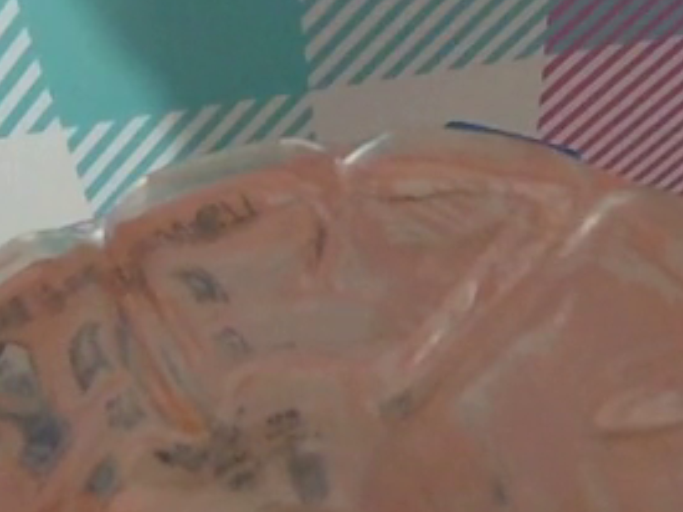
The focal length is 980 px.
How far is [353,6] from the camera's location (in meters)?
0.32

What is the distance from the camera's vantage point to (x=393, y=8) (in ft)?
1.07

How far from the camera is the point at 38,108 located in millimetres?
336

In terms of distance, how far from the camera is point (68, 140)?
1.141 feet

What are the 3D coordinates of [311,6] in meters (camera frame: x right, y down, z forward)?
(-0.010, -0.083, 0.321)

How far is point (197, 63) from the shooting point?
332 millimetres

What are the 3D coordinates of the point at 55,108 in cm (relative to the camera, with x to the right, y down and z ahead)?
(-9.7, -5.1, 33.7)

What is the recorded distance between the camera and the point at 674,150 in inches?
15.82

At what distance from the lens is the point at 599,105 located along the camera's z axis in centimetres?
37.6

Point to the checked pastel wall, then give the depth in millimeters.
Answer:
[142, 1], 310 millimeters

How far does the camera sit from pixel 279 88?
345 mm
